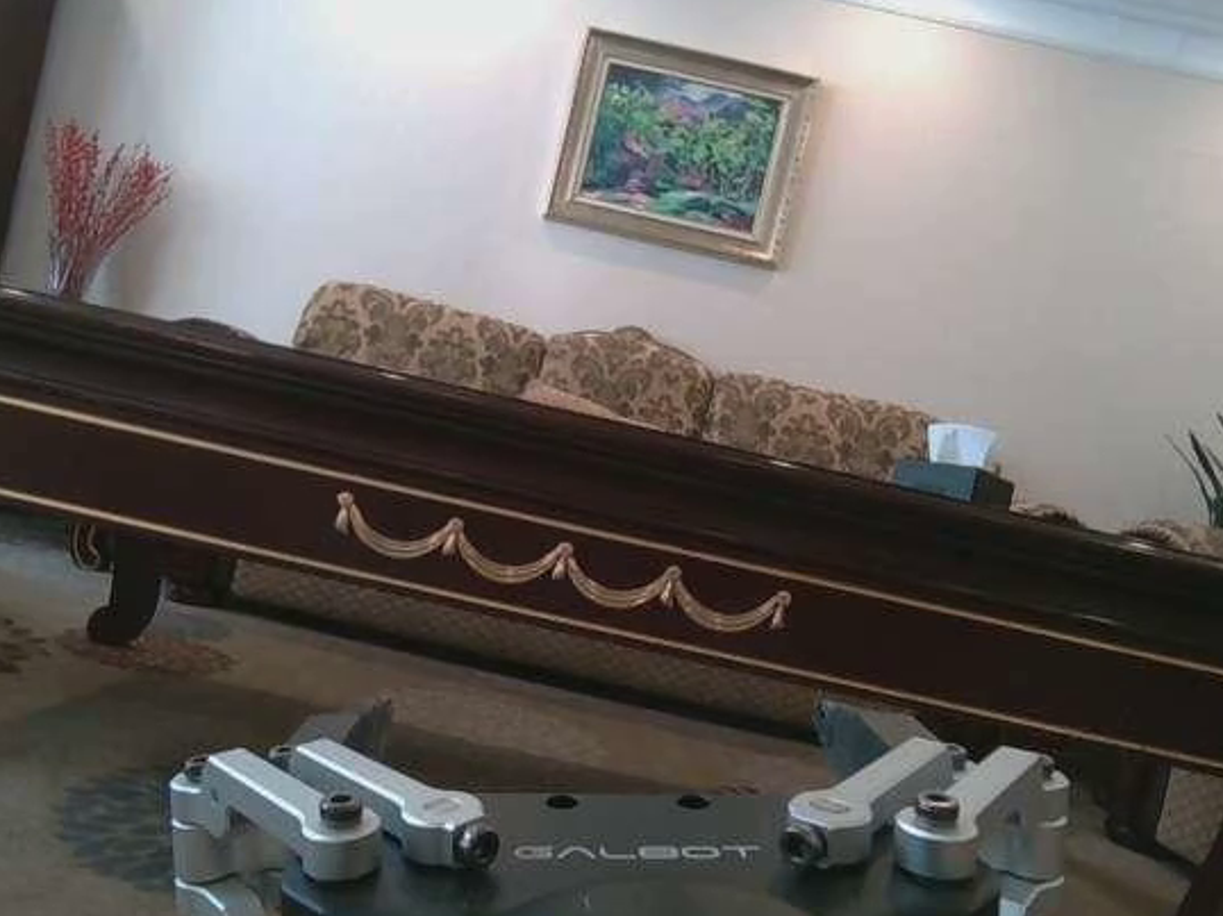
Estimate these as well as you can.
The real width of the framed painting is roughly 2.7 feet.
The picture puts the framed painting at a depth of 10.0 feet.
